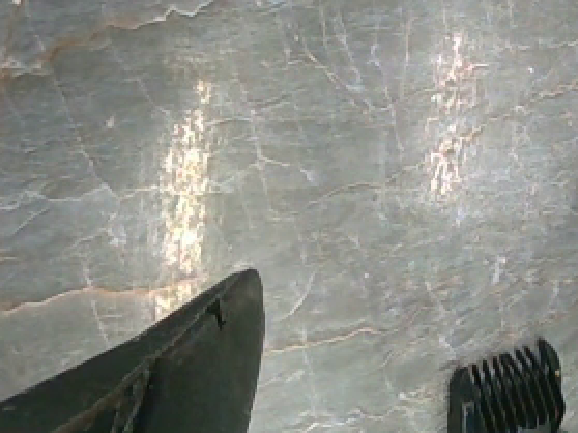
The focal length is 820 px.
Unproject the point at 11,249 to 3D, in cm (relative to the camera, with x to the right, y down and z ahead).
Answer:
(-6.9, 0.8, 22.2)

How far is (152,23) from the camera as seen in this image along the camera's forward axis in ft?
0.72

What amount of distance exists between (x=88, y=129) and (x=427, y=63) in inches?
4.13

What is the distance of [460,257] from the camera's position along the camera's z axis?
0.28 meters

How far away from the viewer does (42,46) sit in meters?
0.21

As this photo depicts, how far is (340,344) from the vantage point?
0.27m

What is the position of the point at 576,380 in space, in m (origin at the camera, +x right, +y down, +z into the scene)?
(0.120, 0.069, 0.327)

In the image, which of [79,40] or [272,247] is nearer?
[79,40]

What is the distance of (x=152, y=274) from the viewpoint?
9.43 inches

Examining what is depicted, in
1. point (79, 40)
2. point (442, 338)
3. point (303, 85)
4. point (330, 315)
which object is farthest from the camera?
point (442, 338)

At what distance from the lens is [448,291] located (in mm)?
286

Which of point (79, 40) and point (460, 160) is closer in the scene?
point (79, 40)

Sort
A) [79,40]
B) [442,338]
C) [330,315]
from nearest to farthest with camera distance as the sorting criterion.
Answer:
1. [79,40]
2. [330,315]
3. [442,338]

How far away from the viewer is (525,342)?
30.8 cm

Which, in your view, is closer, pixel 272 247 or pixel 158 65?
pixel 158 65

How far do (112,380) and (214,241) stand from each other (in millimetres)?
148

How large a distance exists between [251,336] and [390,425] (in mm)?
163

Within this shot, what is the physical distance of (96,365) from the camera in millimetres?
104

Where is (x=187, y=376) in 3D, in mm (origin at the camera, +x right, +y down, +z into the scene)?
(-12, 20, 108)

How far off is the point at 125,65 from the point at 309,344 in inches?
4.14

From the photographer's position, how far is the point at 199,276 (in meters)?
0.25

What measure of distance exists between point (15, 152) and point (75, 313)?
4.7 centimetres
